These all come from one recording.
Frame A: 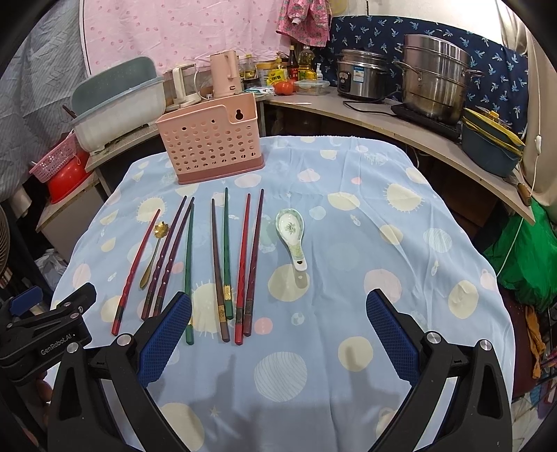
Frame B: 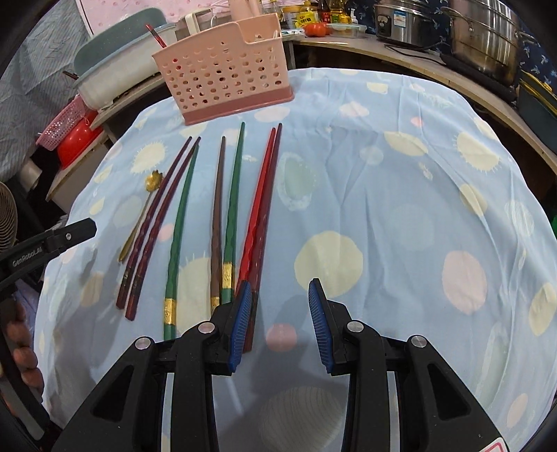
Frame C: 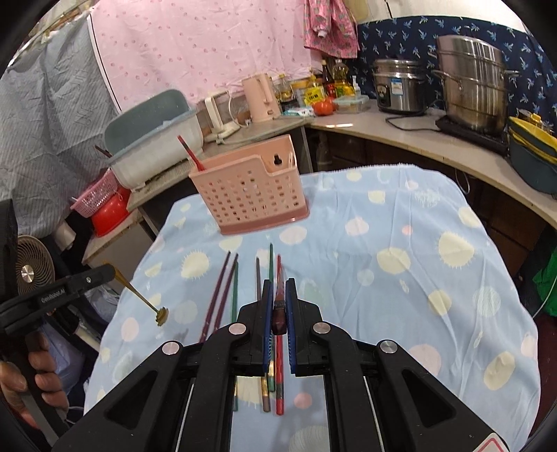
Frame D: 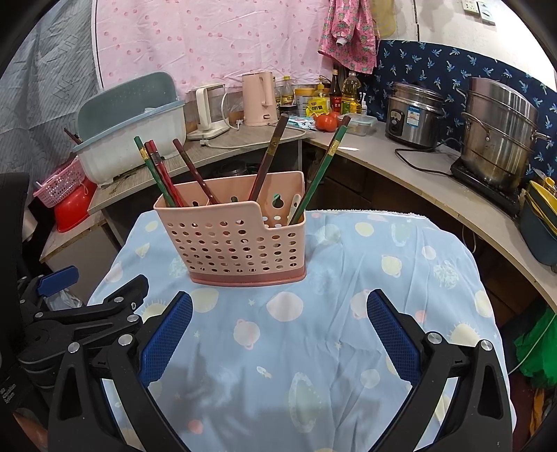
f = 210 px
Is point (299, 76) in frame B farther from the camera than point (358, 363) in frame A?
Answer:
Yes
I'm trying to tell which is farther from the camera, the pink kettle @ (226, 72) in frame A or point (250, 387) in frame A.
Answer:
The pink kettle @ (226, 72) in frame A
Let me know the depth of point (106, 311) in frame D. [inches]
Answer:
Roughly 3.3 inches
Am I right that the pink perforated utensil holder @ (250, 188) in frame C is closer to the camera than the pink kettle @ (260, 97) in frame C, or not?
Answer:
Yes
